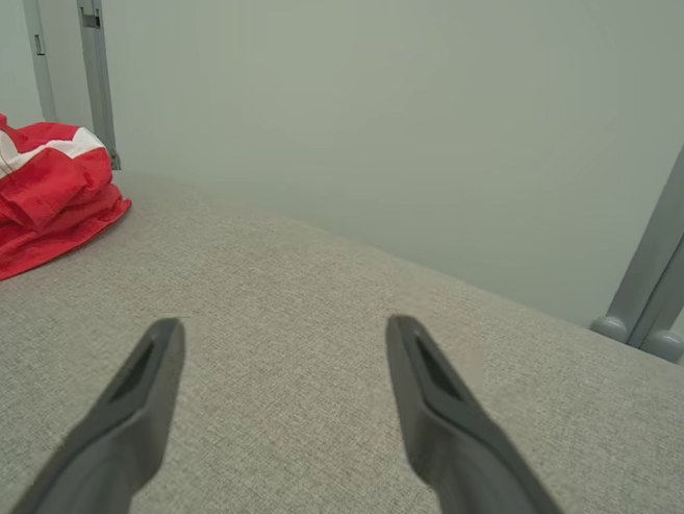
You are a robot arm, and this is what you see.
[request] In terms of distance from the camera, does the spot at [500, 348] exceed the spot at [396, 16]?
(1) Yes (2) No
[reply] 2
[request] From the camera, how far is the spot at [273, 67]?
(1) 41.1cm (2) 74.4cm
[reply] 2
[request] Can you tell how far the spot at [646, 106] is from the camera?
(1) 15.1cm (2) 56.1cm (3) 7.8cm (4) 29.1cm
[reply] 2
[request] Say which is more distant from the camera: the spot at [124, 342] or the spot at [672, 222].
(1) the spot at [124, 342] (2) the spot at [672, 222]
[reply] 2
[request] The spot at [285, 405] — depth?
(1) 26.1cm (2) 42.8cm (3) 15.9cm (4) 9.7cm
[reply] 1
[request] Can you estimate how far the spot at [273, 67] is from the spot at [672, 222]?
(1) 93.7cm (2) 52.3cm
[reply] 2
